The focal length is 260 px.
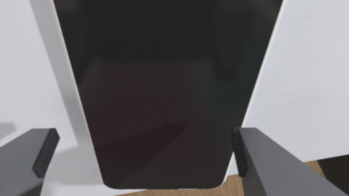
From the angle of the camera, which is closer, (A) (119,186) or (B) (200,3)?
(B) (200,3)

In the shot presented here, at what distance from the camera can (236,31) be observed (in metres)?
0.090

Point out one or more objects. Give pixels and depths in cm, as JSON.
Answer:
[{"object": "phone", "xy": [165, 83], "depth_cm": 10.5}]

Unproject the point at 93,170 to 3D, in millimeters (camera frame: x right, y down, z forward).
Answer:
(-51, 45, 161)

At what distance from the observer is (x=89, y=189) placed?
0.177 m

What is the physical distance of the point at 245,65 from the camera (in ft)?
0.327

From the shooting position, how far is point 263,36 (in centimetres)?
9.1

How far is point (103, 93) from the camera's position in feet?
0.352

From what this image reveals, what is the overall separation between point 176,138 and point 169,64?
1.76 inches

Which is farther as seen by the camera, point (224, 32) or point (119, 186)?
point (119, 186)

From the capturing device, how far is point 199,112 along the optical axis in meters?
0.117

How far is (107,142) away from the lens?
13.0cm

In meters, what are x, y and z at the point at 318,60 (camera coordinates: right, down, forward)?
(0.061, -0.016, 0.109)

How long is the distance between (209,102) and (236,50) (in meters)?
0.027

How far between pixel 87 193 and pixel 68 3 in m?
0.141

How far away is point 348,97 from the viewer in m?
0.124

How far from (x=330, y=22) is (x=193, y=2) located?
2.18 inches

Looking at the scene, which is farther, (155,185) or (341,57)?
(155,185)
